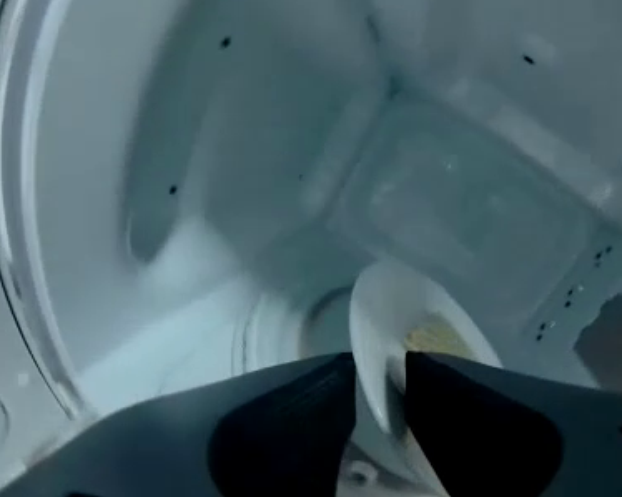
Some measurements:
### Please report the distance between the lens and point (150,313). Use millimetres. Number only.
120

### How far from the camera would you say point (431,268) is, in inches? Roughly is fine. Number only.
10

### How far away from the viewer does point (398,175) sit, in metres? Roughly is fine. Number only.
0.23

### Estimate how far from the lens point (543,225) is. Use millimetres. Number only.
188

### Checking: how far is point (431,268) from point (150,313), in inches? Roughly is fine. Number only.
9

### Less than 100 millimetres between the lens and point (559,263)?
no

